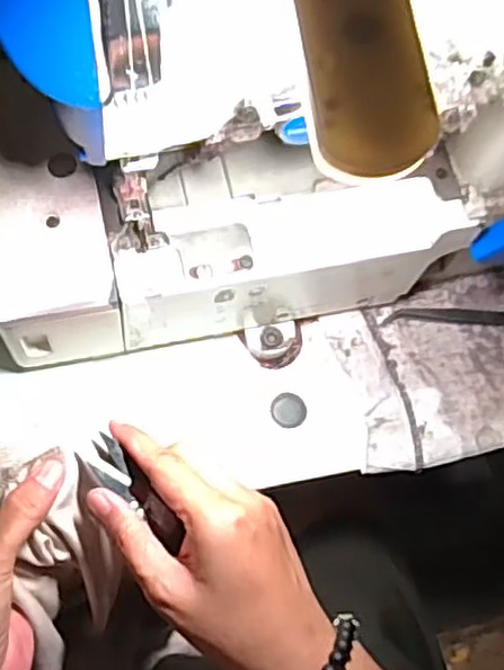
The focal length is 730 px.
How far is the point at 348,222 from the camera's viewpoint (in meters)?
0.459

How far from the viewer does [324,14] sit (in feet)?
0.697

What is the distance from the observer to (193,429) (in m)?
0.520

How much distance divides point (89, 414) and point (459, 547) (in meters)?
0.822

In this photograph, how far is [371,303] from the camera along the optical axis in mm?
531

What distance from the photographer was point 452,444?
1.709 ft

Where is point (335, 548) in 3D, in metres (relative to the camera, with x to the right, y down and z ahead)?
(0.067, 0.178, 0.611)

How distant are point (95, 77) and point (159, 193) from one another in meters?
0.170

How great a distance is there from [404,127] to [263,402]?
33.6 centimetres

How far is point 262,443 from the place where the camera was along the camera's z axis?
1.689 ft

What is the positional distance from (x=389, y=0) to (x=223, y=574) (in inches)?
8.95

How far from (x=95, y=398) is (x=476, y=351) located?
27.7 centimetres

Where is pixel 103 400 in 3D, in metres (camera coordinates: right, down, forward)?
(-0.110, 0.048, 0.525)

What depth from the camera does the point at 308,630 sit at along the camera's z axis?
1.081ft

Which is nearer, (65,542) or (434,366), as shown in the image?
(65,542)

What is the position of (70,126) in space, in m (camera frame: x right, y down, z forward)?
(-0.087, -0.099, 0.345)

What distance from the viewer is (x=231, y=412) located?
524 millimetres

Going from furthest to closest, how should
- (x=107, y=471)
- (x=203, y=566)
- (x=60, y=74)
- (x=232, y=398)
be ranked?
(x=232, y=398) → (x=107, y=471) → (x=203, y=566) → (x=60, y=74)

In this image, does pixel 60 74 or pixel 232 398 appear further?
pixel 232 398

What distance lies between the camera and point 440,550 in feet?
3.805

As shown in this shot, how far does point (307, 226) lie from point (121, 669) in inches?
12.91

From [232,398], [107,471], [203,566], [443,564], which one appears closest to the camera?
[203,566]

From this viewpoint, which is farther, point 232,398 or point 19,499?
point 232,398
